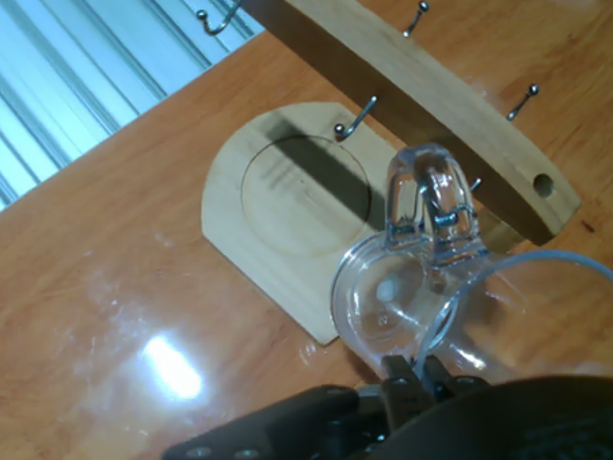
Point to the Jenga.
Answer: I can't spot any Jenga.
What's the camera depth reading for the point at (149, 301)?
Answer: I'd estimate 0.435 metres.
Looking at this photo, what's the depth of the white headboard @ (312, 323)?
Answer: I can't see the white headboard here.
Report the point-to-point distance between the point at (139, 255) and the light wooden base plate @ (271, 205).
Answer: Estimated: 0.103 metres.
